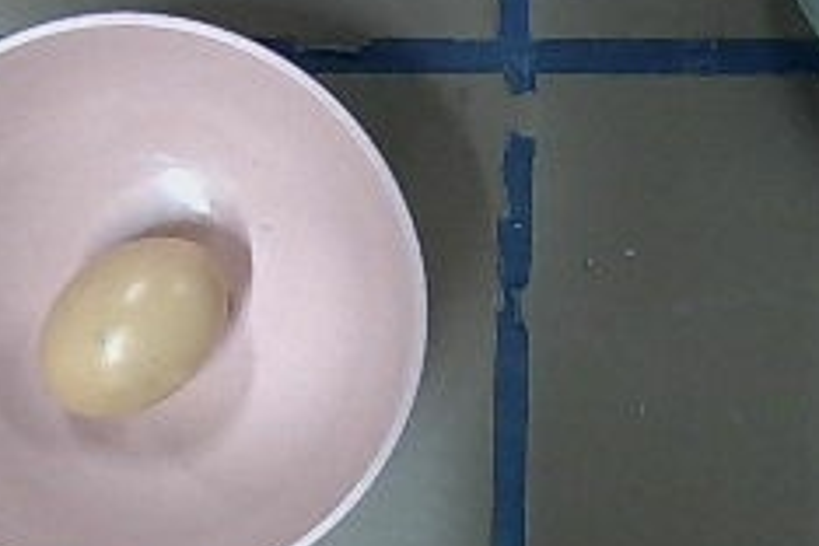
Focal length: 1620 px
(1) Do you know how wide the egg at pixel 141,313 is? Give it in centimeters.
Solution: Around 5.5 cm, I'd say.
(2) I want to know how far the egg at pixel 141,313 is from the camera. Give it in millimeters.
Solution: Its depth is about 421 mm.
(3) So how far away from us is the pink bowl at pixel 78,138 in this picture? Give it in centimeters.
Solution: 42.6 cm, roughly.
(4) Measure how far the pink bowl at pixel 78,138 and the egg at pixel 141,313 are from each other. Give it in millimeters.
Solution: roughly 50 mm
